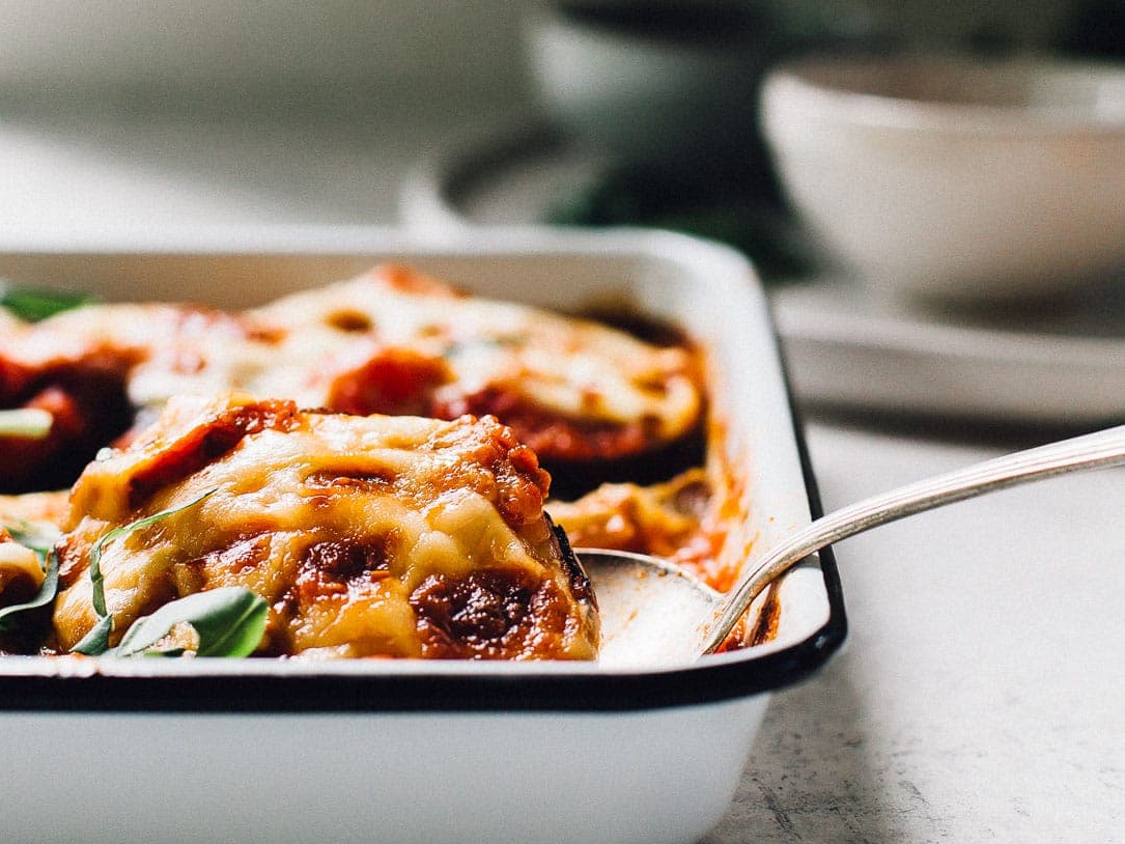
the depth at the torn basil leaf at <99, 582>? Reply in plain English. I'd estimate 473 mm.
